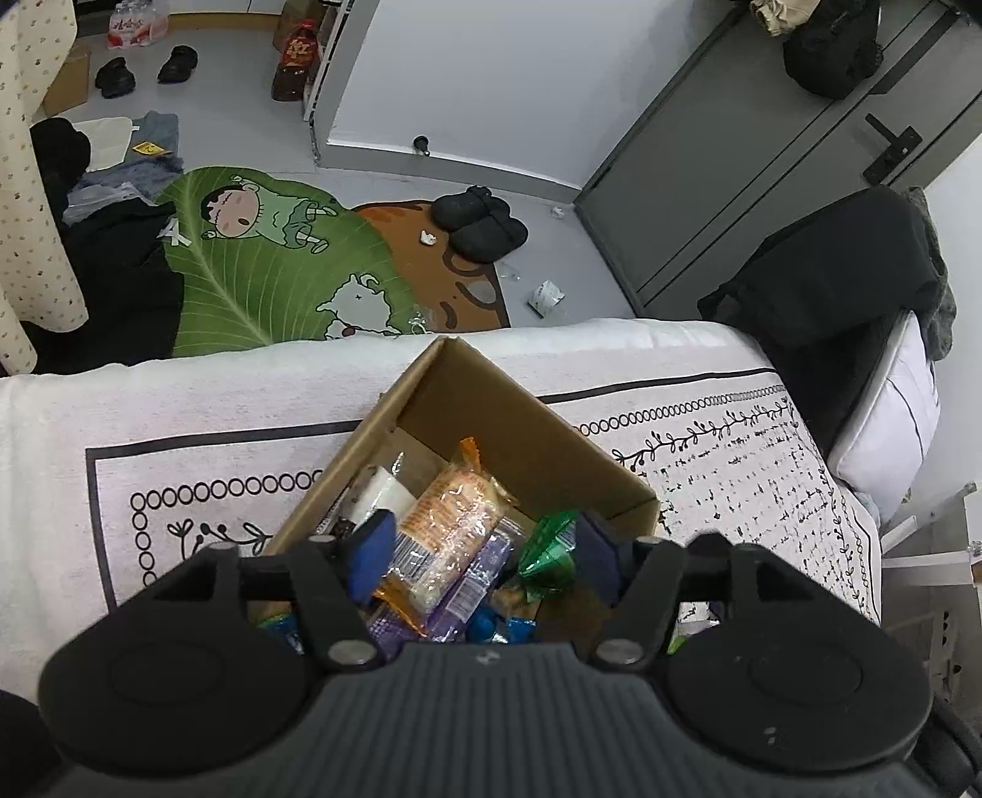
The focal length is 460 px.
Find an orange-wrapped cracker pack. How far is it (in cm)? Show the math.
Location: (447, 522)
Opposite edges: (408, 511), (474, 555)
Size in the image = √((474 - 408)² + (555 - 511)²) = 79 px
Actual size ≈ 4.0 cm
Depth = focal length × actual size / size in the image = 460 × 4.0 / 79 = 23.3 cm
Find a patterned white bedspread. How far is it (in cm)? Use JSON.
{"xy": [183, 442], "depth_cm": 22.0}
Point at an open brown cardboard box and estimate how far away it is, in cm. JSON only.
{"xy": [491, 429], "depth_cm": 25.5}
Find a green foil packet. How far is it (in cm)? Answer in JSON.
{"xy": [548, 546], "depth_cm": 22.8}
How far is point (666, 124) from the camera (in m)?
1.147
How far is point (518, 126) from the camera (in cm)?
114.4
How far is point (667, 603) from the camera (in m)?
0.073
